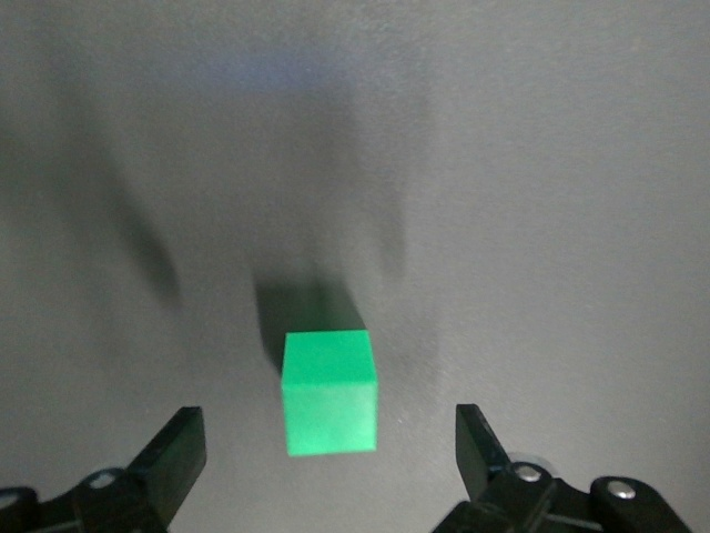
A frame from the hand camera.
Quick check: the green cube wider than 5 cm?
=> no
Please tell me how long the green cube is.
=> 4.8 cm
